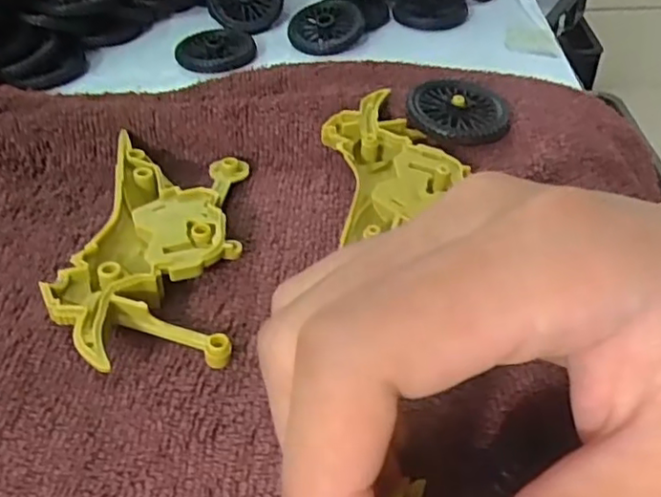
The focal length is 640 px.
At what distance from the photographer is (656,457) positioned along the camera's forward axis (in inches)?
3.98

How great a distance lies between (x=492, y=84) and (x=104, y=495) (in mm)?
213

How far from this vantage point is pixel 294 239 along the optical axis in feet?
0.694

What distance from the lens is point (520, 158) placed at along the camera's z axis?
23.2 cm

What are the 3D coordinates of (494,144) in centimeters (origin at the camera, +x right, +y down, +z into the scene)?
(6.0, -3.8, 23.5)

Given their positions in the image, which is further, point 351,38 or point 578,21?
point 578,21

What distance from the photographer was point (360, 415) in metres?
0.094

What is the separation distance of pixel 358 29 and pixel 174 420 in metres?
0.220

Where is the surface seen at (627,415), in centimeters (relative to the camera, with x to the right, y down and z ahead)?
(5.0, 2.8, 10.8)

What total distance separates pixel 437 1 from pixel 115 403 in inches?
10.59

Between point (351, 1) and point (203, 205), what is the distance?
17.6 centimetres

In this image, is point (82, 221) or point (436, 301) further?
point (82, 221)

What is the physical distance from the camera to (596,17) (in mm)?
1951

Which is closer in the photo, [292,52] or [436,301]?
[436,301]

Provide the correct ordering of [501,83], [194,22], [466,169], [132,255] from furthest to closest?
1. [194,22]
2. [501,83]
3. [466,169]
4. [132,255]

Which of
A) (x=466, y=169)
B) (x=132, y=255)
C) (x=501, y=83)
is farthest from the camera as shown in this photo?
(x=501, y=83)

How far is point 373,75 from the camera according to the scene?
275 millimetres

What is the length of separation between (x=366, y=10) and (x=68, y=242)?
0.201 meters

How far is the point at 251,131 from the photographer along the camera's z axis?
0.242 m

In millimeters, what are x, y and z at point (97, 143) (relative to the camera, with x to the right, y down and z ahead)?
(-88, -40, 244)

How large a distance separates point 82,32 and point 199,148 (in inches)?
4.90

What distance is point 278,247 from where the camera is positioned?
0.684 feet

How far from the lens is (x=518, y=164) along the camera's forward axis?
22.9cm
